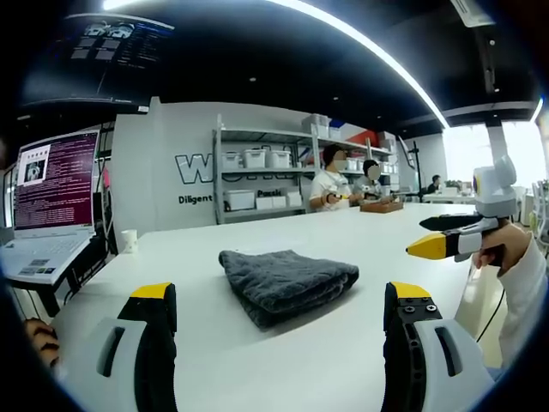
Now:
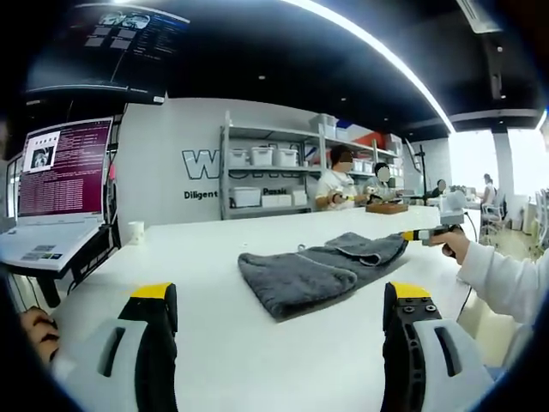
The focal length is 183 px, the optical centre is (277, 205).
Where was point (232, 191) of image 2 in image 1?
[227, 195]
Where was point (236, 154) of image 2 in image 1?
[229, 158]
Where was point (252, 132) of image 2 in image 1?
[245, 135]
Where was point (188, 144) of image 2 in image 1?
[180, 149]
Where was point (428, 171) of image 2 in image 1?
[422, 167]
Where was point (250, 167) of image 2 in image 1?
[243, 170]
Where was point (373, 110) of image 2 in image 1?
[366, 108]
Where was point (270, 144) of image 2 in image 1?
[263, 146]
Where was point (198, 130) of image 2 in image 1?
[191, 134]
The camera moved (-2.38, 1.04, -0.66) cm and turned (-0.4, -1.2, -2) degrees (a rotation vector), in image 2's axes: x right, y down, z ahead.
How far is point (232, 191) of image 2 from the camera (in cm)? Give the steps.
In image 1: (227, 195)
Lens distortion: small
With the camera's turn undone = (227, 195) rotated by (0.4, 1.2, 2) degrees = (231, 192)
Shift in x = 231 − 232 = -1 px, too small to triangulate
Depth ≈ 255.1 cm
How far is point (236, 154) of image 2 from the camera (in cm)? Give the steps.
In image 1: (229, 158)
Lens distortion: small
With the camera's turn undone = (229, 158) rotated by (0.4, 1.2, 2) degrees = (235, 155)
Shift in x = 235 − 236 = -1 px, too small to triangulate
Depth ≈ 238.1 cm
